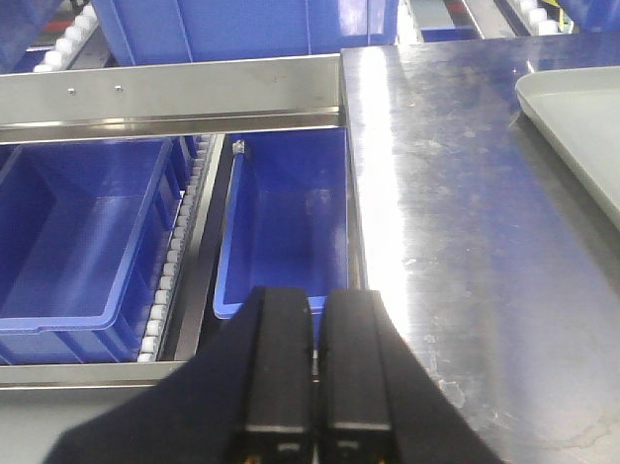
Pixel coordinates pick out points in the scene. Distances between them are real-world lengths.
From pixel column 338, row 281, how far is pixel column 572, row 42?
58.9 centimeters
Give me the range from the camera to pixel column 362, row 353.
9.2 centimeters
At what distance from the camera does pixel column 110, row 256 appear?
101.5 centimeters
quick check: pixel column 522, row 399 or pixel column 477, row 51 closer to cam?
Pixel column 522, row 399
